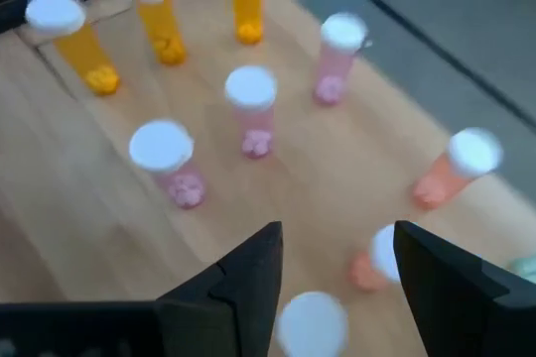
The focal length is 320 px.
Query: Pushing the reddish bottle at (470, 158) from its right side in the image, would it travel toward the edge or the middle of the photo?
Result: the middle
Query: Should a gripper that must stay clear of the pink bottle at (162, 143) avoid moving left from the reddish bottle at (470, 158), as seen by the camera?
Result: yes
